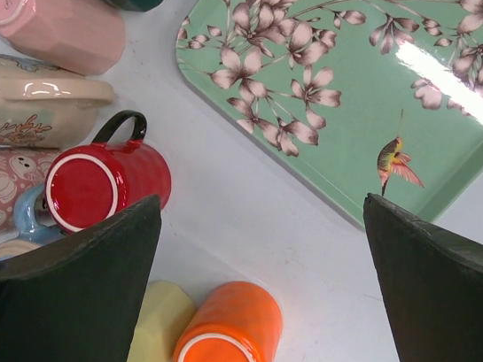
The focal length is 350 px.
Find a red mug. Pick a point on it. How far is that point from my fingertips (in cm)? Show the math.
Where the fingertips would meet: pixel (261, 202), depth ≈ 14.9 cm
Red mug: pixel (97, 180), depth ≈ 29.3 cm
Forward = object depth - fingertip depth = 29.3 - 14.9 = 14.4 cm
Right of the fingertips ≈ -14.2 cm
Down from the fingertips ≈ -0.1 cm
Distance = √(forward² + right² + down²) = √(14.4² + (-14.2)² + (-0.1)²) = 20.2 cm
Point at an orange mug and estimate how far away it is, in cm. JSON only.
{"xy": [232, 335], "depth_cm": 28.0}
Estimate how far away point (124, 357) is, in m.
0.112
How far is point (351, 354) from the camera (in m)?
0.351
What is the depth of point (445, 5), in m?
0.314
